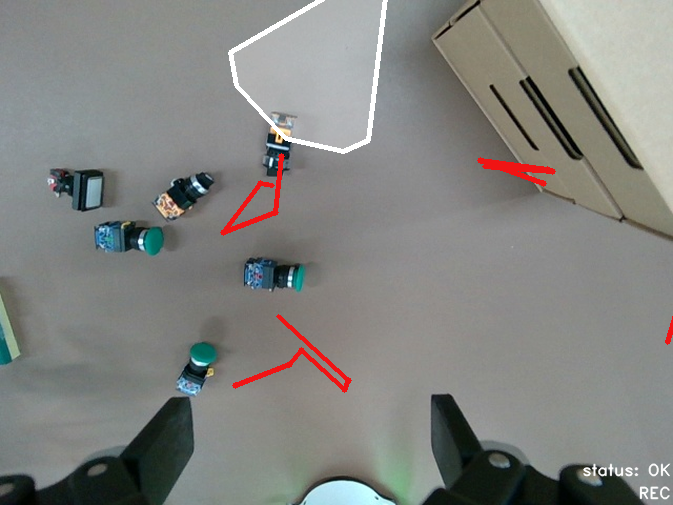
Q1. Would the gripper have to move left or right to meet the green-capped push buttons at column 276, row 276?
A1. left

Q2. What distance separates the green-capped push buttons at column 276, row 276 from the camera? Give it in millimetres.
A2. 551 mm

